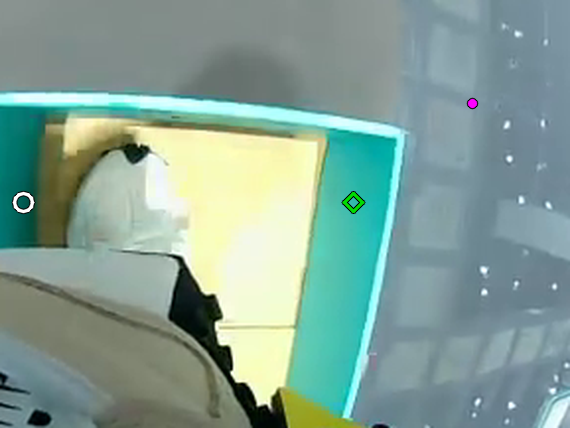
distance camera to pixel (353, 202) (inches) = 14.4
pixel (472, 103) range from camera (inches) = 19.6
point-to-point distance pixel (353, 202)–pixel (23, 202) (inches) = 11.3
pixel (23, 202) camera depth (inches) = 11.9
